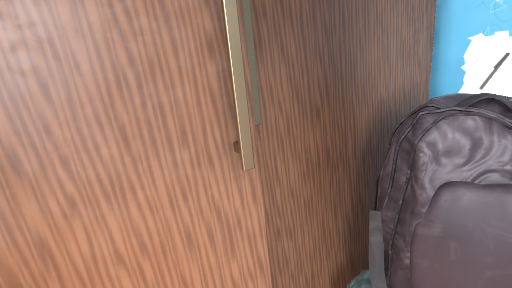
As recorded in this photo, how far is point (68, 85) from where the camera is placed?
341 millimetres

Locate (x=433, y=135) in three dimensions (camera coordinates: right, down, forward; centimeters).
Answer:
(29.9, -1.4, 54.6)

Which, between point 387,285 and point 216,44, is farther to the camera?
point 387,285

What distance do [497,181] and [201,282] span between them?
1.628ft

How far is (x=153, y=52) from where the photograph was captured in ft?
1.229

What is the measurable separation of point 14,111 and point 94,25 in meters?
0.118

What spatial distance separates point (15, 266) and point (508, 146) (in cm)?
70.2

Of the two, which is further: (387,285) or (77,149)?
(387,285)

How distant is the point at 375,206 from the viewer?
2.208ft

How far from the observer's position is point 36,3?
1.021 feet

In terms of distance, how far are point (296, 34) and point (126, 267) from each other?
0.452 meters

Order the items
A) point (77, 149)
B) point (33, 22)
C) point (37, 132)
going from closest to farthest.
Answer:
point (33, 22)
point (37, 132)
point (77, 149)

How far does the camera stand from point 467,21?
79.1 centimetres

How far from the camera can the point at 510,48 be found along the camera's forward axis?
2.421 ft

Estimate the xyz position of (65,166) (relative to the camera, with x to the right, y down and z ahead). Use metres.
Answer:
(-0.211, 0.025, 0.359)

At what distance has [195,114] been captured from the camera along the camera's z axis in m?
0.419

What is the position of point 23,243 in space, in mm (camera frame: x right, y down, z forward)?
(-256, 109, 357)

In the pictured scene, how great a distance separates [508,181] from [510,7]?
0.445m

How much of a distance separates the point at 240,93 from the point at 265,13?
0.190m

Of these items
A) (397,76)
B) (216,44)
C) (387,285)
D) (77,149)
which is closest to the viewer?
(77,149)

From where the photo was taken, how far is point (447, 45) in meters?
0.842

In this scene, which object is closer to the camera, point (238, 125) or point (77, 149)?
point (77, 149)

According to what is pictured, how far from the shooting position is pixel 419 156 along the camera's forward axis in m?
0.552
